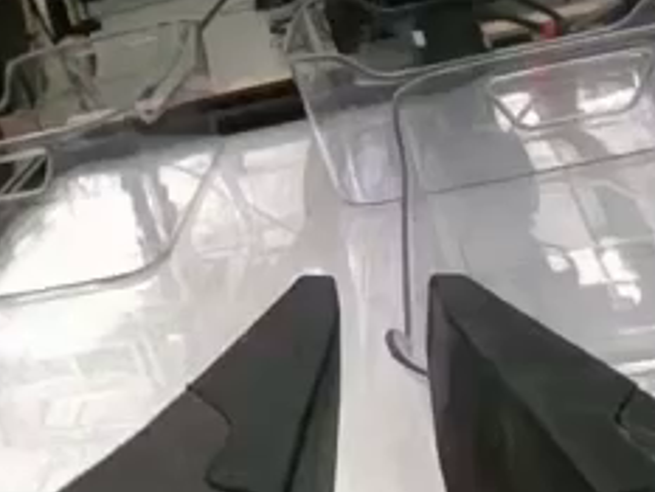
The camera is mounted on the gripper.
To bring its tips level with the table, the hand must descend 20 centimetres.
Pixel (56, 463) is 0 centimetres above the table.
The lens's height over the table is 26 centimetres.
